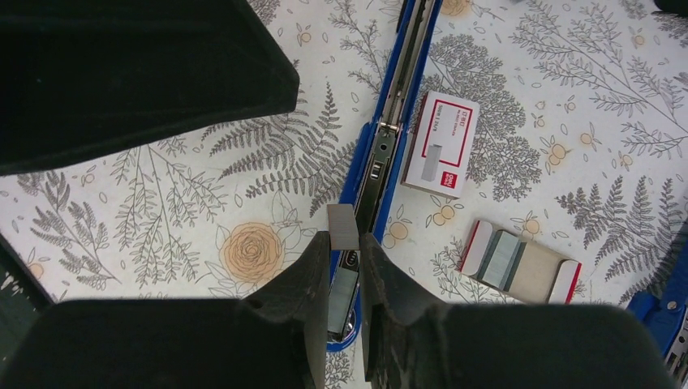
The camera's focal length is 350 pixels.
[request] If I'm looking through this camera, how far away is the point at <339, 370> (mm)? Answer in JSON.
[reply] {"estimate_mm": 223}
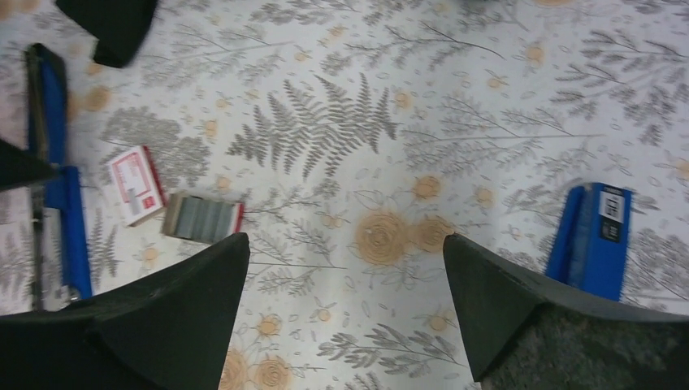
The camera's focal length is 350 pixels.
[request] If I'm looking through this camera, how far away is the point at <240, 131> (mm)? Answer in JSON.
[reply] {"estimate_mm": 329}
